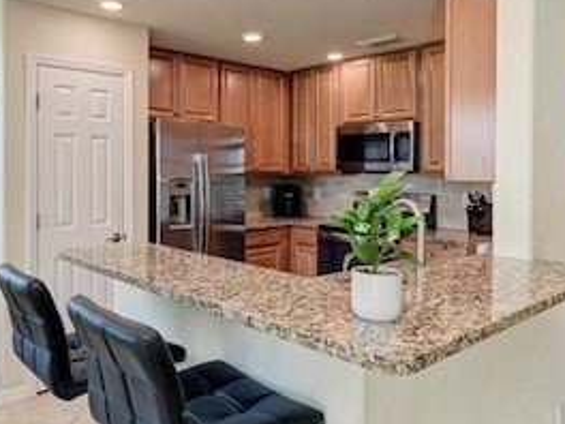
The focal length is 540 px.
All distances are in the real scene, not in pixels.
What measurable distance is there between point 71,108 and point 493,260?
2.50 metres

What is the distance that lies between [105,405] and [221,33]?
2.97 meters

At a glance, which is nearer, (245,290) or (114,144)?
(245,290)

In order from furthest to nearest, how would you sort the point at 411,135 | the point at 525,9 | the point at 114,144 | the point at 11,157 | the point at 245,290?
the point at 411,135, the point at 114,144, the point at 11,157, the point at 525,9, the point at 245,290

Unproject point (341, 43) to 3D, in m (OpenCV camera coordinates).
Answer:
(0.42, -1.32, 4.18)

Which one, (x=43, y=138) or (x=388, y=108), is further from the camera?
(x=388, y=108)

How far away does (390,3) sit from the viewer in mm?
3164

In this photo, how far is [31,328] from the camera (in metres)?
1.63

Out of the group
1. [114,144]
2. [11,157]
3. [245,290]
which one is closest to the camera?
[245,290]

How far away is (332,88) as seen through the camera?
496 cm

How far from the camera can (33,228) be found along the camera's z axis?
10.00 feet

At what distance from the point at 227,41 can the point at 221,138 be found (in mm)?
753

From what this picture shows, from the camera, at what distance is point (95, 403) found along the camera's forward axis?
140 cm

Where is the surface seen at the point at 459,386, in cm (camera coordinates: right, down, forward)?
(49, 49, 169)

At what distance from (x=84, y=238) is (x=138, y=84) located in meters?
1.10

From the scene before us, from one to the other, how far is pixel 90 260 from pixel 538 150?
5.35 ft

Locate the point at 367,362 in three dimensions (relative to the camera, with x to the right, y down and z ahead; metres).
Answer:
(0.14, 0.27, 1.06)

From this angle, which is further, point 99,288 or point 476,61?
point 99,288

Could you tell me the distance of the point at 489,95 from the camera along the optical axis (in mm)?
2187

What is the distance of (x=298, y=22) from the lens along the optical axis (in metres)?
3.51

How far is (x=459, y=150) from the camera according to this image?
231 centimetres

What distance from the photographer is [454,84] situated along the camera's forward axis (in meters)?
2.29

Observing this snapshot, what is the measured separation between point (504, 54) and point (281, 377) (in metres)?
1.38
